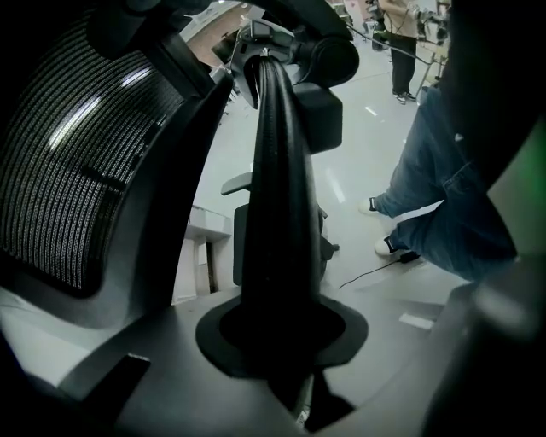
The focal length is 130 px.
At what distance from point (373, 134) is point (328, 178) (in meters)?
0.772

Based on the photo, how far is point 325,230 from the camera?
1.030 metres

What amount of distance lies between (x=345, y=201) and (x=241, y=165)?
1508 millimetres

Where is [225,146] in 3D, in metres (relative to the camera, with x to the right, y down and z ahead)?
(-0.950, -1.426, 2.260)

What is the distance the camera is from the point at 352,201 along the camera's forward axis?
0.987 meters

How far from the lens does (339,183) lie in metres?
1.084

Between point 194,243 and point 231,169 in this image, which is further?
point 231,169

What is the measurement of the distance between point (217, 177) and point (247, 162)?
648mm

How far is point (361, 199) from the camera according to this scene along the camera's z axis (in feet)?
3.142

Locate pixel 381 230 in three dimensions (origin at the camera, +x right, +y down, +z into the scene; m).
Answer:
(0.825, 0.094, 0.817)

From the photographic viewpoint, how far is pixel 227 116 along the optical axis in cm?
283.7

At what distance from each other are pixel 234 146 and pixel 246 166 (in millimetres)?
723

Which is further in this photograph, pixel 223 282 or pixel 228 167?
pixel 228 167

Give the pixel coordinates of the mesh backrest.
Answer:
[76,162]

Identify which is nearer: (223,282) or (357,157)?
(357,157)

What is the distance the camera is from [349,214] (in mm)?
972

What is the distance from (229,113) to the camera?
2883mm

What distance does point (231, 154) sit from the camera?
2.061 metres
